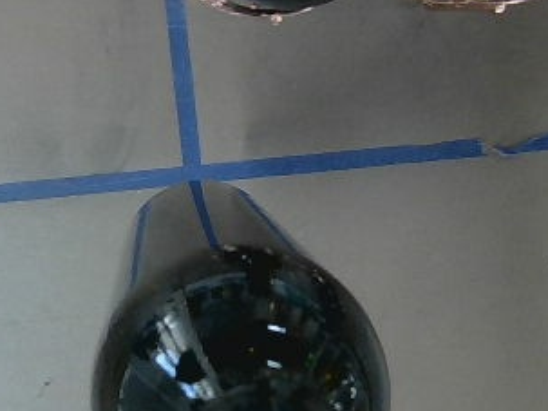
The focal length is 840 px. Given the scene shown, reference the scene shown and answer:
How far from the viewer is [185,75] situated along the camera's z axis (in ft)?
1.410

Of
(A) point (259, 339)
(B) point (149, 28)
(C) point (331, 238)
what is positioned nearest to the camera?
(A) point (259, 339)

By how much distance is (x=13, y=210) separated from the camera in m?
0.436

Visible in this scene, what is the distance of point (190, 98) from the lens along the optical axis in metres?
0.433

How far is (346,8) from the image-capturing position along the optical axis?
43.0 cm

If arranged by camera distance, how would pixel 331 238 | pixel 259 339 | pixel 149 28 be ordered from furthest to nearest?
pixel 331 238 → pixel 149 28 → pixel 259 339

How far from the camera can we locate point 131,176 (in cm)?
43.8

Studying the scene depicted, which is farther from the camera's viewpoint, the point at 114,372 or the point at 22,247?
the point at 22,247

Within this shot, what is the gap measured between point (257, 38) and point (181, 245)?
0.758ft

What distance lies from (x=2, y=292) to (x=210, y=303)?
291mm

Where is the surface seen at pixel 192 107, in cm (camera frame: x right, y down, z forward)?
(-4.2, -5.1, 43.4)

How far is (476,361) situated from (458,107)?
0.471ft

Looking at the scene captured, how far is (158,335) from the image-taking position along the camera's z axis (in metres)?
0.186

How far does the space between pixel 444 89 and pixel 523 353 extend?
157 mm

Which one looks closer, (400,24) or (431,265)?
(400,24)

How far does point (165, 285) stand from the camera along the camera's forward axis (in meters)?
0.194

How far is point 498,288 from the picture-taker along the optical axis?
1.543 ft

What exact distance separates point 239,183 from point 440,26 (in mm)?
131

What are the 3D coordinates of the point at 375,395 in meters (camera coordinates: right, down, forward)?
(0.023, 0.044, 0.195)

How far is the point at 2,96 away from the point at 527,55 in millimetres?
272

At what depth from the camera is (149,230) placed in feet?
0.910

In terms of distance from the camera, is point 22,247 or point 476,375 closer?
point 22,247

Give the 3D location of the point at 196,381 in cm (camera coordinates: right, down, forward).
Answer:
(-1.7, 3.8, 17.8)
